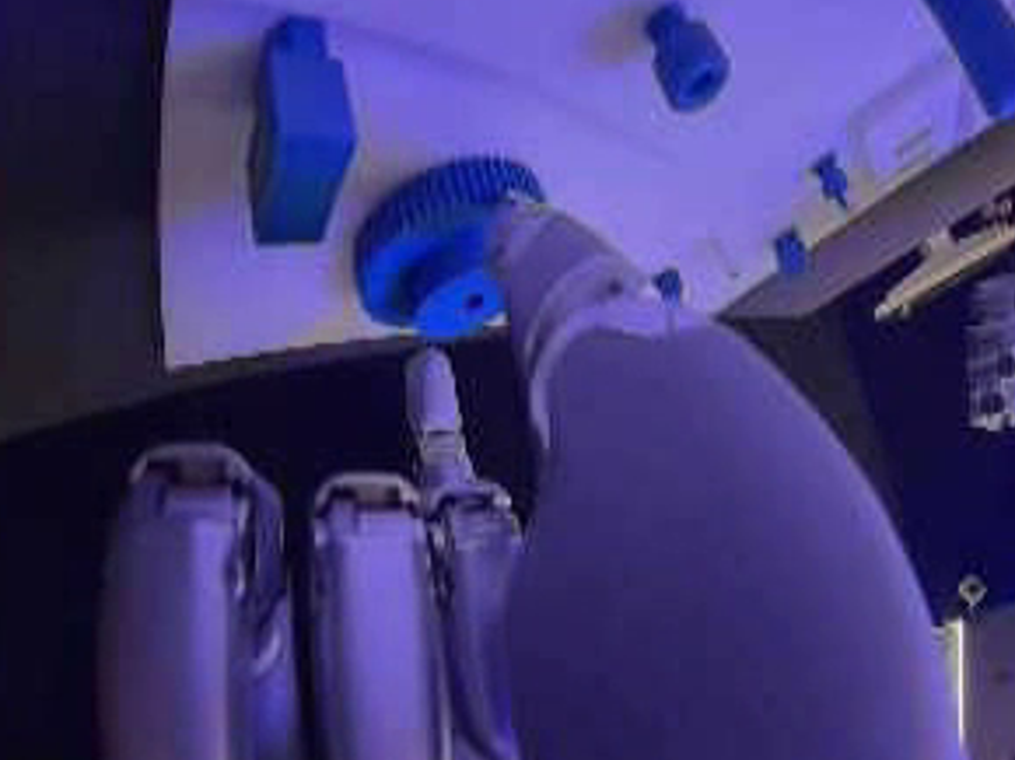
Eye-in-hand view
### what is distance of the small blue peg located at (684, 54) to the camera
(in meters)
0.071m.

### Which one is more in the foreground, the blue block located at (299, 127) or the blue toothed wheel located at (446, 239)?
The blue block, it seems.

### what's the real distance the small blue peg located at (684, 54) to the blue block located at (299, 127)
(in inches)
I get 2.5in.

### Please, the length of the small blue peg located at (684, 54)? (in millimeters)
Approximately 18mm.

